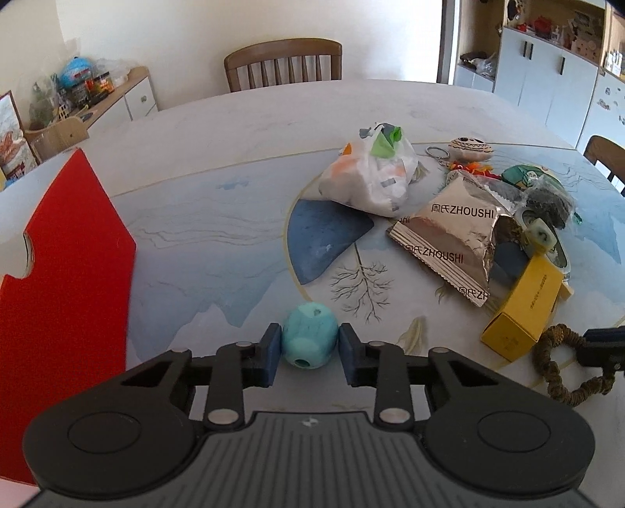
The real-world distance between the point at column 126, row 355 and the white plastic bag at column 367, row 180 is approximately 218 millimeters.
Straight-line distance, the point at column 157, row 317 to the small teal egg-shaped toy at column 309, row 340: 121 millimeters.
The silver snack pouch at column 453, row 238 lies at roughly 183 millimeters from the camera.
